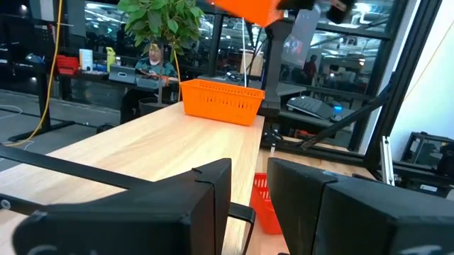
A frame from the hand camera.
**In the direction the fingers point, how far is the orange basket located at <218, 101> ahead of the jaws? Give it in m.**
Approx. 0.32m.

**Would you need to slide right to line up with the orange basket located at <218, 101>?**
No.

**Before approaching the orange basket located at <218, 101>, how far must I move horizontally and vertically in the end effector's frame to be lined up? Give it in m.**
0.03m to the left and 0.04m down.

